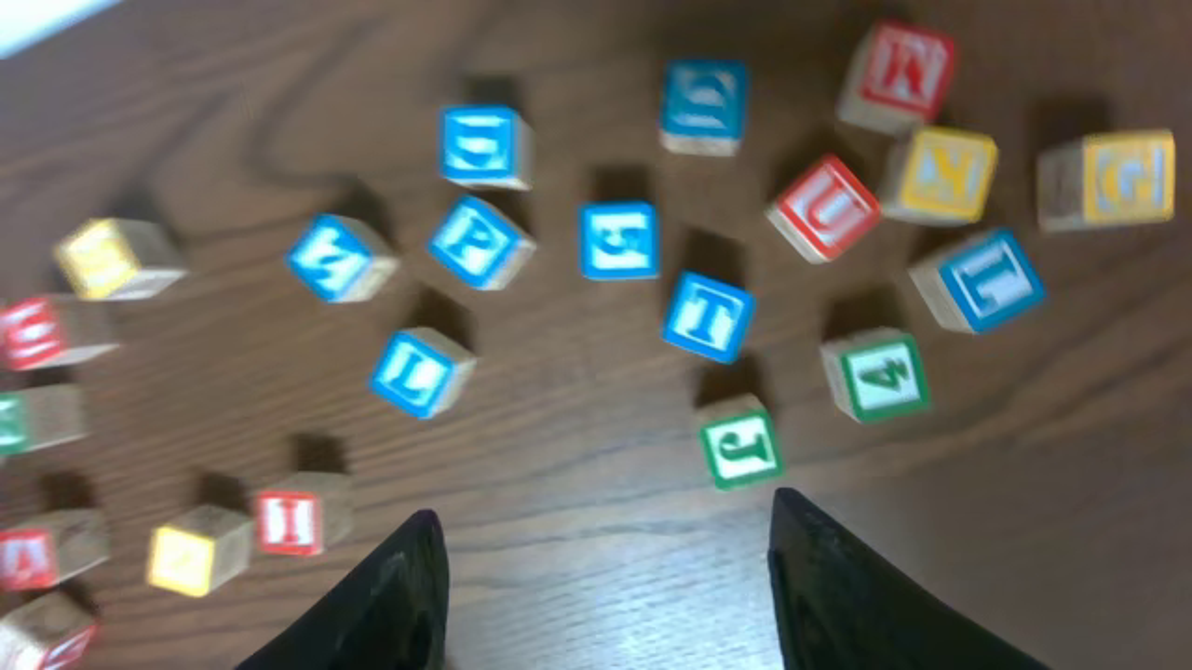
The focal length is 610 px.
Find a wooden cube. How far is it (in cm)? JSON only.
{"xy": [200, 549], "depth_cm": 28.8}
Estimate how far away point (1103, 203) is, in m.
0.227
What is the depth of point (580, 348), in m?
0.287
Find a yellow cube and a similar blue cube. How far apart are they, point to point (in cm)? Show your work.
Yellow cube: at (934, 192), depth ≈ 23.3 cm
Similar blue cube: at (704, 328), depth ≈ 24.8 cm
Offset across the image ≈ 10.1 cm
Depth offset = 24.8 - 23.3 = 1.5 cm
Straight-line distance = √(offset across the image² + depth offset²) = √(10.1² + 1.5²) = 10.2 cm
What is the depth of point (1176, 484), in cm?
25.9
